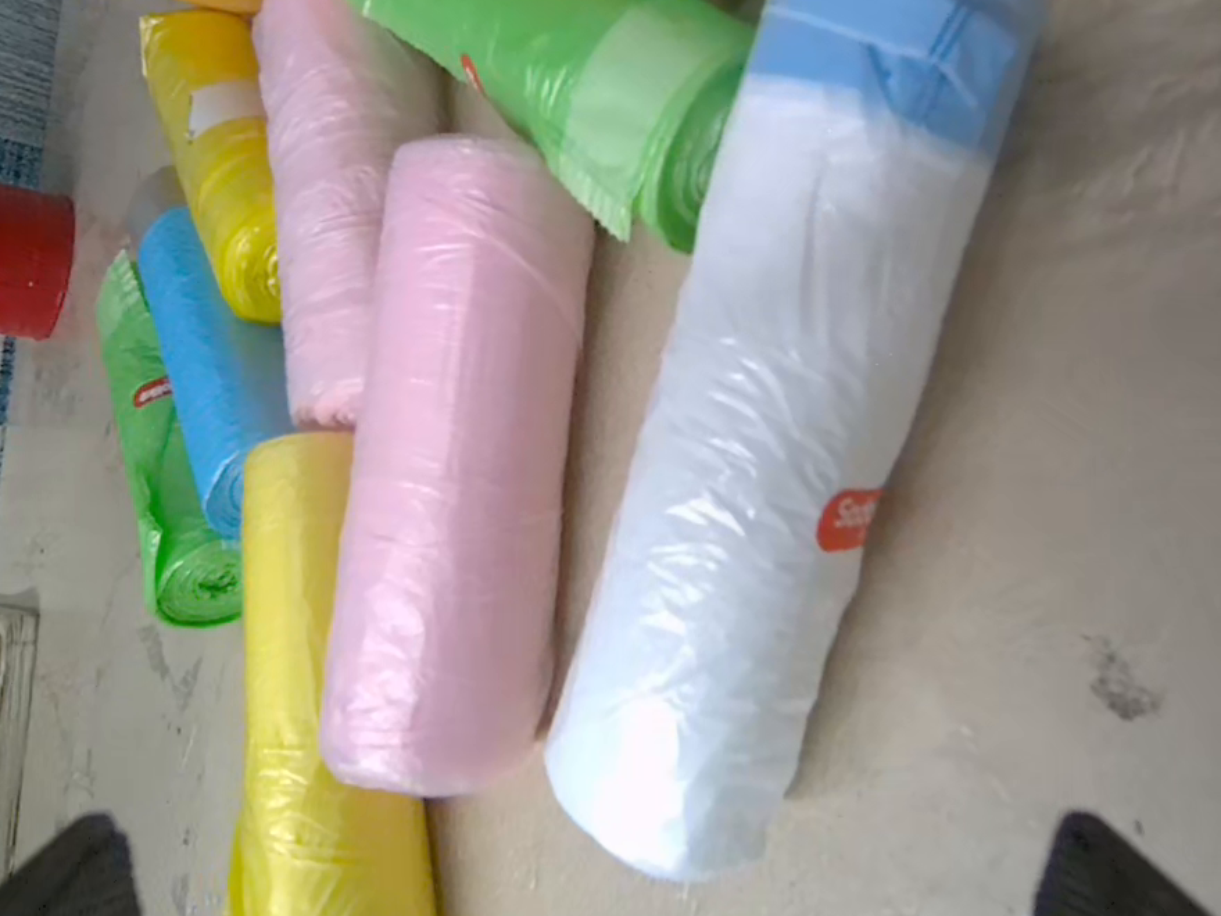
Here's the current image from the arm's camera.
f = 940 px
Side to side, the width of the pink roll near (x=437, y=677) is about 4.9 centimeters.
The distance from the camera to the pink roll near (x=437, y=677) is 20.4 centimeters.
